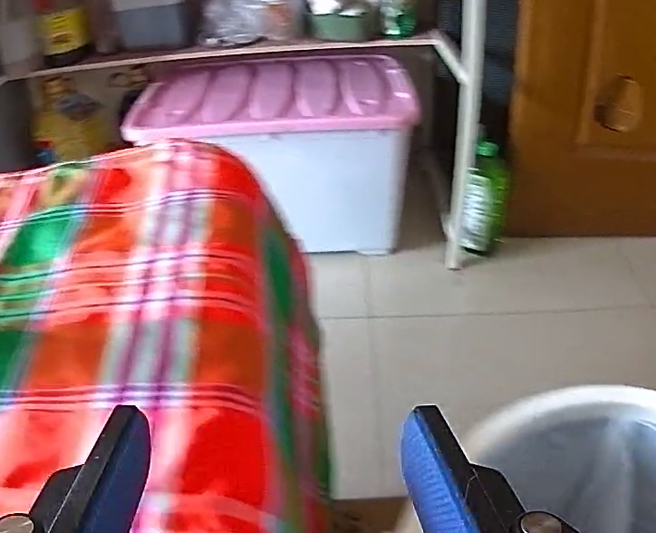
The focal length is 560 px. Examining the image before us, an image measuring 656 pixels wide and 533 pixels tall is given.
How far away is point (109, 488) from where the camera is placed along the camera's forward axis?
86 mm

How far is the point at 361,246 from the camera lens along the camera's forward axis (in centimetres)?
113.1

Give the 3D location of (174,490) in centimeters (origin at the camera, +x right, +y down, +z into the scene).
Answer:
(-5.8, 8.7, 19.7)

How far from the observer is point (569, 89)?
3.239 feet

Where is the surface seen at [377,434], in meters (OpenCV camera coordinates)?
(0.078, 0.255, 0.823)

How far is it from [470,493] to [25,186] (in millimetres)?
412

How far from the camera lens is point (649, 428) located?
0.923 feet

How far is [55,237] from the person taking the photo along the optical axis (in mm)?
336

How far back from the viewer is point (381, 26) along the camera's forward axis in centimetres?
109.3

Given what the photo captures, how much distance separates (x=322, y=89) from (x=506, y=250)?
0.510 meters

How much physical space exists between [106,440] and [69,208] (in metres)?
0.304

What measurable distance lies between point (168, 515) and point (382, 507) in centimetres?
38.0

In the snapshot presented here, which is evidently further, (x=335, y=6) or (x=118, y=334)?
(x=335, y=6)

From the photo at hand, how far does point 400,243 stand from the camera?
1.183 m

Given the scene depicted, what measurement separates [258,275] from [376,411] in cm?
58.2

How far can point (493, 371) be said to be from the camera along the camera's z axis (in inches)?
35.83

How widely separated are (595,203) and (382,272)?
511mm

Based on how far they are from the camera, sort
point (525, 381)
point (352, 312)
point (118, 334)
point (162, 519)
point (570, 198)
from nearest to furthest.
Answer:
point (162, 519) → point (118, 334) → point (525, 381) → point (352, 312) → point (570, 198)

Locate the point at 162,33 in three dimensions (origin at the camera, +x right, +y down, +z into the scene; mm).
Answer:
(-344, -504, 1085)

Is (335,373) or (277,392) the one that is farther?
(335,373)

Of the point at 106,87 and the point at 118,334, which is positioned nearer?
the point at 118,334

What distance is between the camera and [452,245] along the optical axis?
1.103m

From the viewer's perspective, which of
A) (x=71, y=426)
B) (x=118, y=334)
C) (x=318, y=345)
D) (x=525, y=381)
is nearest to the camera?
(x=71, y=426)
